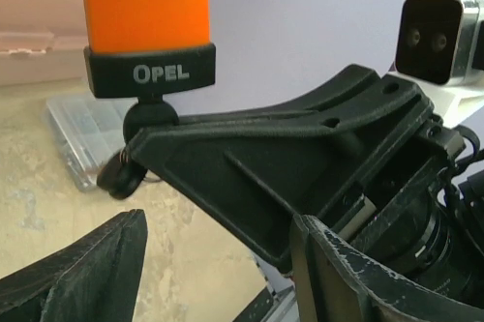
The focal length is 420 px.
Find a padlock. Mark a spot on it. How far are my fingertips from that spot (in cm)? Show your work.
Where the fingertips would meet: pixel (217, 222), depth ≈ 14.8 cm
Padlock: pixel (152, 49), depth ≈ 14.1 cm
Forward = object depth - fingertip depth = 14.1 - 14.8 = -0.7 cm
Right of the fingertips ≈ -2.2 cm
Down from the fingertips ≈ -6.0 cm
Straight-line distance = √(forward² + right² + down²) = √((-0.7)² + (-2.2)² + (-6.0)²) = 6.4 cm
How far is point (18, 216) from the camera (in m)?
0.470
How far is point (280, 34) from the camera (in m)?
0.732
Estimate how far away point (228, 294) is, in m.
0.661
